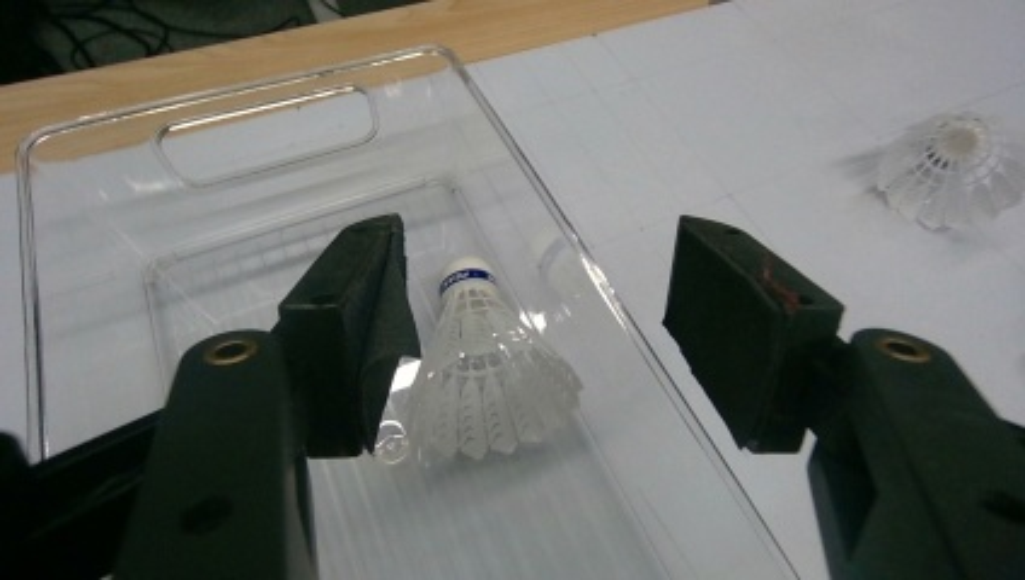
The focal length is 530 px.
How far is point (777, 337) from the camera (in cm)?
8.0
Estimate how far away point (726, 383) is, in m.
0.093
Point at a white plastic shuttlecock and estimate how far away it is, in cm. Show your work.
Location: (496, 387)
Edge pixels: (411, 422), (528, 327)
Size in the image = sqrt((528 - 411)^2 + (422 - 327)^2) = 151 px
True size ≈ 6.0 cm
Distance from the camera = focal length * true size / size in the image = 530 * 6.0 / 151 = 21.1 cm
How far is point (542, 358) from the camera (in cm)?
19.5
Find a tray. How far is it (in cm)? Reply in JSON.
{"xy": [189, 194], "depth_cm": 26.0}
